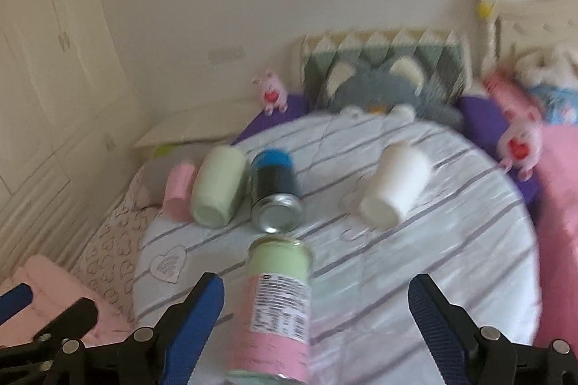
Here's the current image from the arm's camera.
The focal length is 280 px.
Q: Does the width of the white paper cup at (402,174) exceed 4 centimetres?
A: yes
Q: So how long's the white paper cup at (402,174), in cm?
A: about 10.8 centimetres
